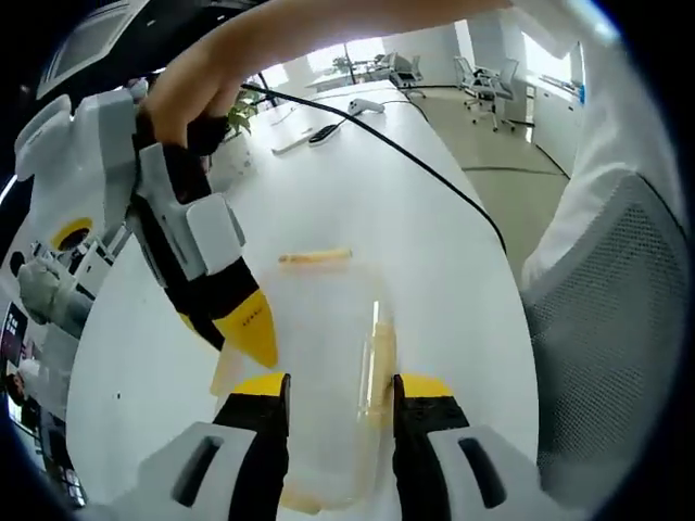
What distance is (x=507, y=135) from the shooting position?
1787mm

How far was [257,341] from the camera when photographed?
0.116m

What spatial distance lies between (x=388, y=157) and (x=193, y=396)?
0.489 metres

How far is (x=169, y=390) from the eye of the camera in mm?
213

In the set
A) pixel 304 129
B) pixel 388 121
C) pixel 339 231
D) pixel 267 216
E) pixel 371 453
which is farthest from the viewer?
pixel 304 129

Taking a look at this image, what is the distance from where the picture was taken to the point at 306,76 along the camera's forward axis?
3154mm

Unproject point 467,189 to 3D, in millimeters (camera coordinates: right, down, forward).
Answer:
(178, -116, 288)

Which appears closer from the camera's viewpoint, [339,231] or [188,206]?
[188,206]

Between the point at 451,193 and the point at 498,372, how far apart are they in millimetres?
243

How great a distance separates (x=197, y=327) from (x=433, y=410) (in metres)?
0.154

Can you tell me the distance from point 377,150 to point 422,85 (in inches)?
173.01

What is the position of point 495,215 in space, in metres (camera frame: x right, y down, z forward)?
(0.963, -0.340, 1.218)

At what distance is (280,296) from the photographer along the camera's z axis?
260 millimetres

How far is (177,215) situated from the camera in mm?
75

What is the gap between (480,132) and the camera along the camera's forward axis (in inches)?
74.50

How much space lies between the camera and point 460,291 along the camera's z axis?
0.670ft

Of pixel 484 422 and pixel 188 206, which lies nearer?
pixel 188 206
